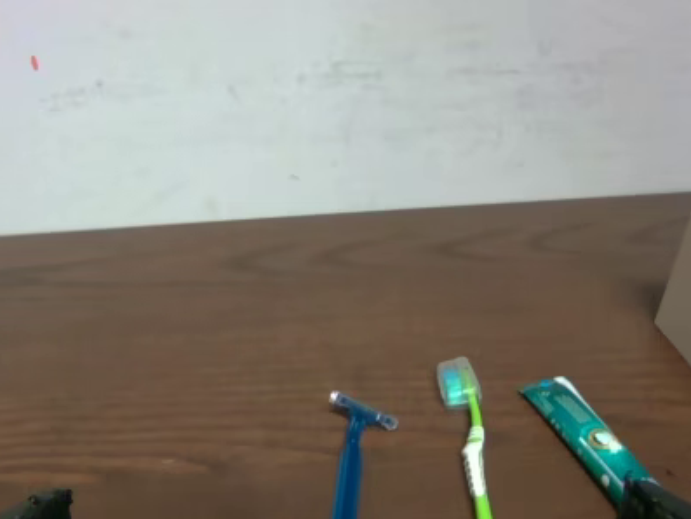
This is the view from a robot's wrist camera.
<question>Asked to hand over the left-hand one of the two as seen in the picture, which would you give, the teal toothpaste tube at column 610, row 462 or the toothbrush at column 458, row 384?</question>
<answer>the toothbrush</answer>
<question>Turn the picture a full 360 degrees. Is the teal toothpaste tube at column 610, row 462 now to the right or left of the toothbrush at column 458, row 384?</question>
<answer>right</answer>
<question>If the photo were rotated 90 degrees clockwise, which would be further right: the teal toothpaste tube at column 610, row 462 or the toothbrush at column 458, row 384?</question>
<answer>the toothbrush</answer>
